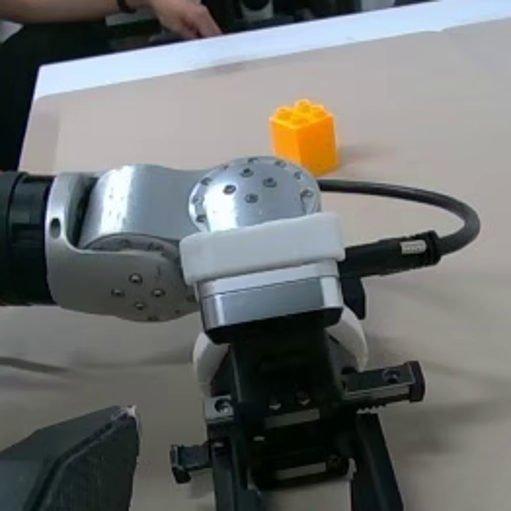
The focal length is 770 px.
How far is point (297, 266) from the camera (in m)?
0.266
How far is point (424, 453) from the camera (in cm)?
31.3
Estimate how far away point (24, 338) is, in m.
0.407
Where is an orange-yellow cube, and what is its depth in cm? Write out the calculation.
Location: (305, 127)
Edge pixels: (274, 142), (334, 134)
Span in the image = √((334 - 274)² + (142 - 134)²) = 61 px
Actual span ≈ 4.3 cm
Depth = focal length × actual span / span in the image = 770 × 4.3 / 61 = 54.3 cm
